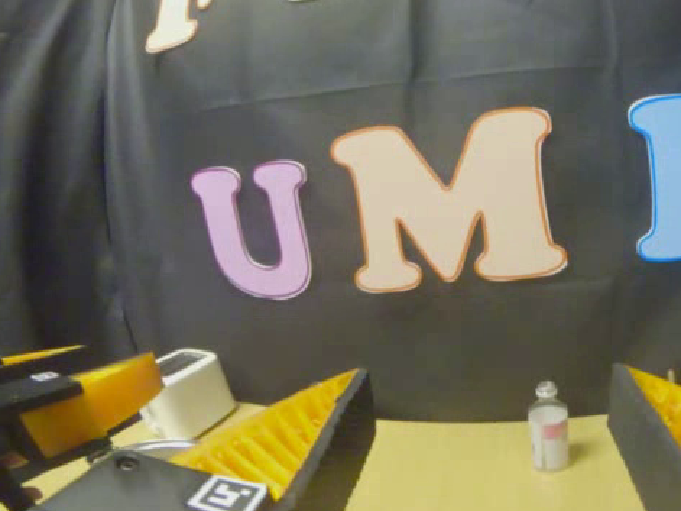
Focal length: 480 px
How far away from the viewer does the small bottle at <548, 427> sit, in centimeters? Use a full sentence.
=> The camera is separated from the small bottle at <548, 427> by 61.1 cm.
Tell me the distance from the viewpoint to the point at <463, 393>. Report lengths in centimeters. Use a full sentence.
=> From the viewpoint of this photo, the point at <463, 393> is 84.5 cm away.
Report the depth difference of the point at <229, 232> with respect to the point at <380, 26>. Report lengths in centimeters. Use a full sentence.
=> Seen from the camera, the point at <229, 232> lies further off than the point at <380, 26> by about 20.7 cm.
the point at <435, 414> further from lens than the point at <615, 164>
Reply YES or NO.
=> YES.
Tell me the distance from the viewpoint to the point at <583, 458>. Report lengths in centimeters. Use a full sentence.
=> From the lens, the point at <583, 458> is about 64.2 cm away.
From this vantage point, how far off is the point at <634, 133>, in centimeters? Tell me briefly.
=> The depth of the point at <634, 133> is 61.6 cm.
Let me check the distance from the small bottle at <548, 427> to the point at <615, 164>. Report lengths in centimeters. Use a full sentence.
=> The small bottle at <548, 427> and the point at <615, 164> are 49.8 cm apart.
